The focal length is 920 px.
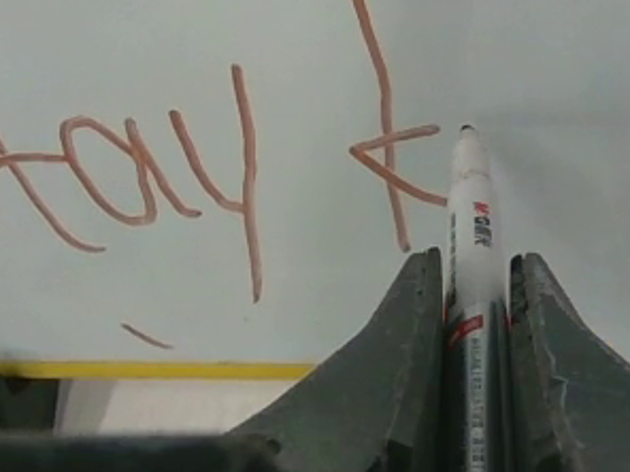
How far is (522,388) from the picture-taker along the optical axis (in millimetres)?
100

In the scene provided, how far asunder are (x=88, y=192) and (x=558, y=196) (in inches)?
4.72

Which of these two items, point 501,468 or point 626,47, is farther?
point 626,47

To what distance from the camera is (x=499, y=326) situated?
0.122 metres

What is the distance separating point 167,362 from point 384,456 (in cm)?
21.4

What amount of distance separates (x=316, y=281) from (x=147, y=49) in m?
0.075

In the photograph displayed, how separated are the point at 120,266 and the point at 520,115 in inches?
4.60

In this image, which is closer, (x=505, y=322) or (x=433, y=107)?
(x=505, y=322)

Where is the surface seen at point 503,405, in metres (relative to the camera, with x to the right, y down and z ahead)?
(0.022, 0.020, 0.107)

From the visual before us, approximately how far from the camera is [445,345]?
0.394 feet

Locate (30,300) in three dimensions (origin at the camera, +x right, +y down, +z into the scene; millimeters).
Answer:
(-76, 17, 276)

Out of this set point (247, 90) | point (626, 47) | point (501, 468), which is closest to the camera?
point (501, 468)

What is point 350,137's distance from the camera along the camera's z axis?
22.4 centimetres

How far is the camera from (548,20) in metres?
0.196

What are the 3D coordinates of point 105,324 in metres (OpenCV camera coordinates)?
(-0.057, 0.024, 0.276)

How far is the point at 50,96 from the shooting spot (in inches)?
9.19

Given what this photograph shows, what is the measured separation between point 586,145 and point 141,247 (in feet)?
0.394

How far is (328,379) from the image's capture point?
3.78 inches

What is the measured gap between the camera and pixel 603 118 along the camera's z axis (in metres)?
0.209

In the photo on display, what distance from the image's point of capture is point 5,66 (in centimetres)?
23.1

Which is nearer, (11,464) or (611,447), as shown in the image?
(11,464)

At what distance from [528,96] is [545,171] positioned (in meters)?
0.021

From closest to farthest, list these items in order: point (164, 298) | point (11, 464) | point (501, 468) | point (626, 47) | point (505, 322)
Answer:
1. point (11, 464)
2. point (501, 468)
3. point (505, 322)
4. point (626, 47)
5. point (164, 298)
